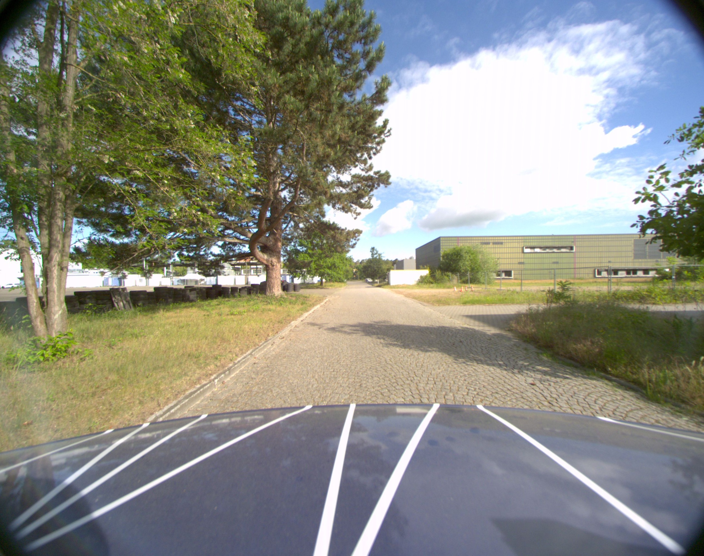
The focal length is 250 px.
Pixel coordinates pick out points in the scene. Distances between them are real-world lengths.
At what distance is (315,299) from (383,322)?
8.48 meters

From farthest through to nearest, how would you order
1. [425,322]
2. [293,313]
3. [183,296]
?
1. [183,296]
2. [293,313]
3. [425,322]

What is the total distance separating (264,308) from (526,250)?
196 ft

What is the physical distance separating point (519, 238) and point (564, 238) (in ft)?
32.0

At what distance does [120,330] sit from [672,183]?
11.6m

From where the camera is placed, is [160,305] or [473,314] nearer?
[473,314]

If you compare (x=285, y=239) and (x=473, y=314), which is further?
(x=285, y=239)

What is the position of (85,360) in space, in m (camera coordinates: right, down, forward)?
(-4.73, 1.40, 4.37)

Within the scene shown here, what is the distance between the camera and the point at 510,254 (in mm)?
53875

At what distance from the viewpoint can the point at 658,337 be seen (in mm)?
5597

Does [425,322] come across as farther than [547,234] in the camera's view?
No

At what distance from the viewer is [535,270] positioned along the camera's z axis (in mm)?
53767

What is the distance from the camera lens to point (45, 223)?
13.3ft

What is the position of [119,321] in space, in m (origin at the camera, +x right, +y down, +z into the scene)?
(-7.57, 1.31, 7.99)

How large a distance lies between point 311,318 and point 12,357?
296 inches

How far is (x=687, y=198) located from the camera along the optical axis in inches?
141

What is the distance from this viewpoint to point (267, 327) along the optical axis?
724 centimetres

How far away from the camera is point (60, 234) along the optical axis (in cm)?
427

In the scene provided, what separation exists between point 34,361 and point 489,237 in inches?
2435

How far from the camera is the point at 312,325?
355 inches

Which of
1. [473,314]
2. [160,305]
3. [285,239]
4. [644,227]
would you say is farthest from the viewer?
[285,239]

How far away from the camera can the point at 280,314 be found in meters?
9.68

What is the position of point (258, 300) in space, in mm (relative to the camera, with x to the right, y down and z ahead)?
(-5747, 1161, 14916)
